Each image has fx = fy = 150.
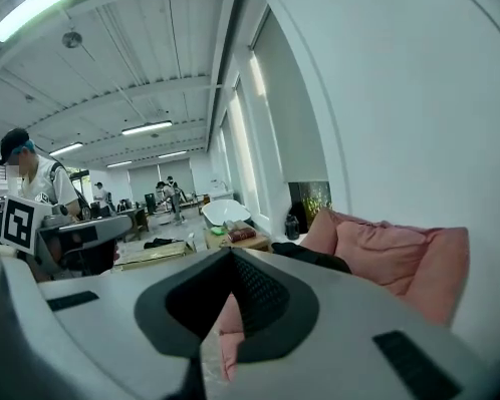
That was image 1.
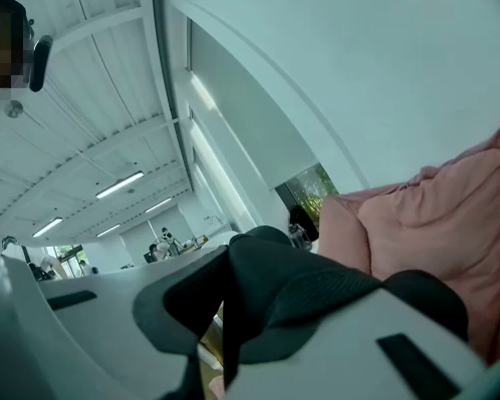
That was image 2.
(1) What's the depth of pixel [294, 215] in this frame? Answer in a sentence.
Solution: It's 1.34m away.
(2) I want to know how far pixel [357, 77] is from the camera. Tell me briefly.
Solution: 0.26m.
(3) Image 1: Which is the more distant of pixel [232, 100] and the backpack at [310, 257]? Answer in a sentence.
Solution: Pixel [232, 100] is further.
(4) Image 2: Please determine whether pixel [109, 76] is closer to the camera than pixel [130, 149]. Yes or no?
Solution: Yes.
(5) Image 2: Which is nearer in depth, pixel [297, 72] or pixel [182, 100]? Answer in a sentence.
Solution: Pixel [297, 72] is the nearer one.
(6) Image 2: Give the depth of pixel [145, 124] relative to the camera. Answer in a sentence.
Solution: It's about 1.99m away.
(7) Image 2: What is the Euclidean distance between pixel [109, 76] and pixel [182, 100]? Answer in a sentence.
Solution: I'd say 1.02m.
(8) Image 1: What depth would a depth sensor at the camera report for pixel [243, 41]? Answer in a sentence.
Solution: It's about 1.15m away.
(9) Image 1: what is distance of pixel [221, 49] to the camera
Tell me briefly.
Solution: Somewhere near 1.32m.
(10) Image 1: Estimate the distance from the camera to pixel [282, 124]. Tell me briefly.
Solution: 1.28m.
